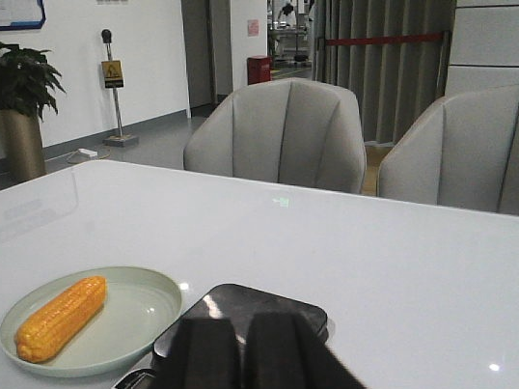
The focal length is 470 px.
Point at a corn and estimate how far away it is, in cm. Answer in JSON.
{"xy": [41, 337], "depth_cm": 47.1}
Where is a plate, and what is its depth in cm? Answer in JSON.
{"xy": [142, 306], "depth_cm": 56.9}
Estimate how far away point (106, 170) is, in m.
1.133
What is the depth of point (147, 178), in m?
1.064
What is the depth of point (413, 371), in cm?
46.1
